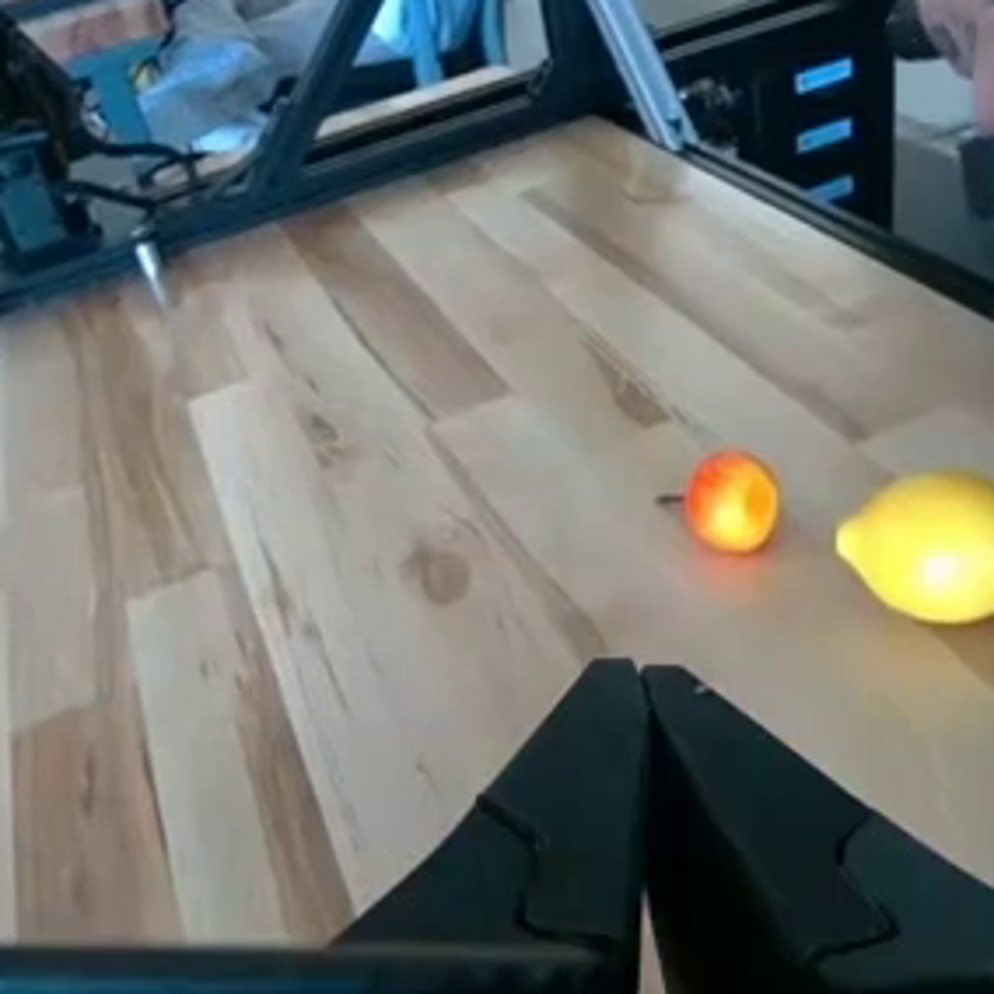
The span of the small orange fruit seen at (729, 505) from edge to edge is 3.1 centimeters.
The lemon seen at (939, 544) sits 31.8 centimeters from the camera.
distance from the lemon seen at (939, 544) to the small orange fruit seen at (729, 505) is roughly 7.3 centimeters
